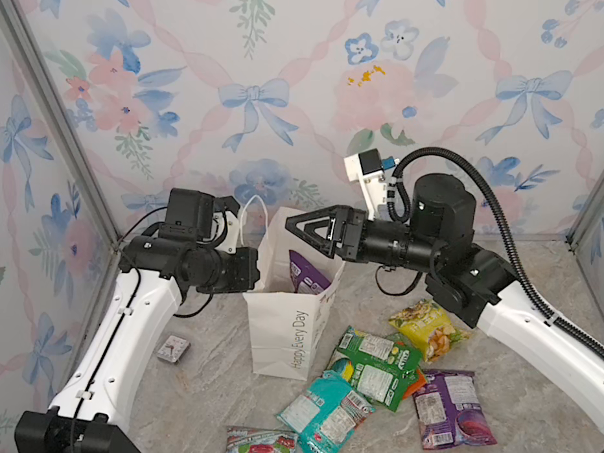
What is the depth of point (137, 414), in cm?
92.8
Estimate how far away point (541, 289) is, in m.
1.137
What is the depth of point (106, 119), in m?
1.012
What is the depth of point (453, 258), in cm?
57.8
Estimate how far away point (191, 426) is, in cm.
92.1
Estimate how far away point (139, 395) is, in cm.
95.8
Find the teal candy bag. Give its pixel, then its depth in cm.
(329, 414), 89.0 cm
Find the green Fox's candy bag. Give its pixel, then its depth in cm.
(382, 367), 94.5 cm
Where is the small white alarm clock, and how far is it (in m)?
(175, 348), 0.999 m
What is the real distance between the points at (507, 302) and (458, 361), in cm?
51.0
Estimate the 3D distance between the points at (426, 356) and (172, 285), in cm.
59.9
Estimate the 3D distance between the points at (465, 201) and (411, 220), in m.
0.070
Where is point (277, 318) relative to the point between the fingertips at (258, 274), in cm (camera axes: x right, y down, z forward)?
3.4, 7.5, -0.8
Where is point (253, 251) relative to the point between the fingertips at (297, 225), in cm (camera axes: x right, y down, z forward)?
-6.8, 3.0, 5.6
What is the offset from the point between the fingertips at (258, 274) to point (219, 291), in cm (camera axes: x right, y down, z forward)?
-4.8, 2.8, -8.8
